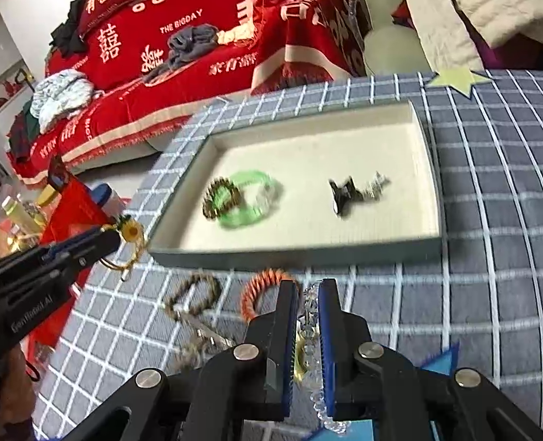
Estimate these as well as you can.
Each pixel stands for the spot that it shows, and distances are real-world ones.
Between pixel [441, 366] and pixel [374, 73], the distance is 66.9cm.
Of pixel [516, 234] and pixel [374, 73], the camera is farther from pixel [374, 73].
As for pixel [441, 366] and pixel [122, 352], the farther away is pixel [122, 352].
Measured from the camera, pixel [458, 315] is 19.9cm away.
